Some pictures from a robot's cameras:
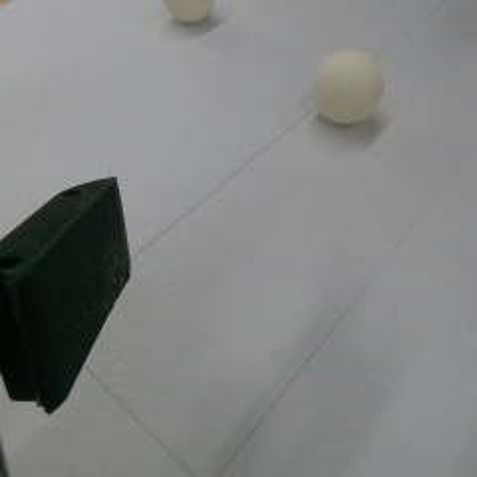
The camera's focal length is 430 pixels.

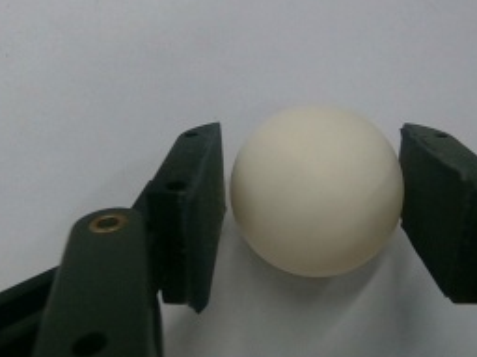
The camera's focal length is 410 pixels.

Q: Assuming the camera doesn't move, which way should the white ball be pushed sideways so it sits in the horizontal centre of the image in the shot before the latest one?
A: left
